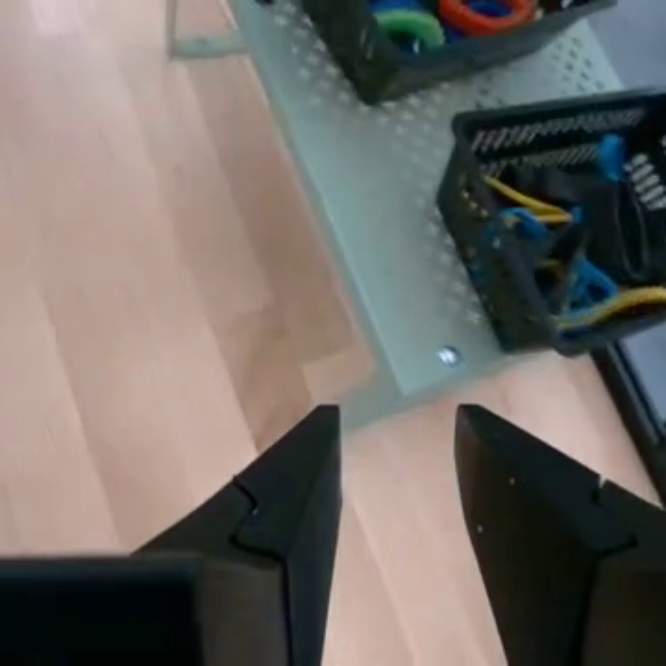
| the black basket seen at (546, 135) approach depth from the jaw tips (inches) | 8.3 |
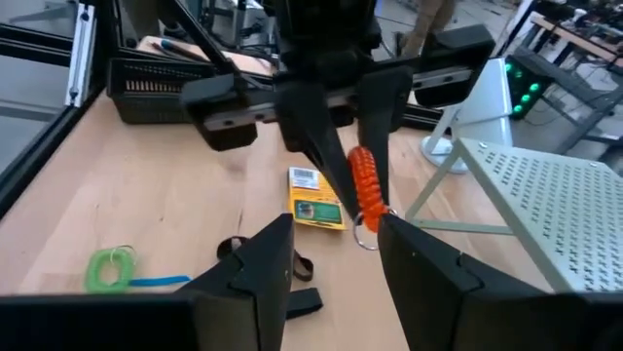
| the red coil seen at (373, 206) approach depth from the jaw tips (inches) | 1.5 |
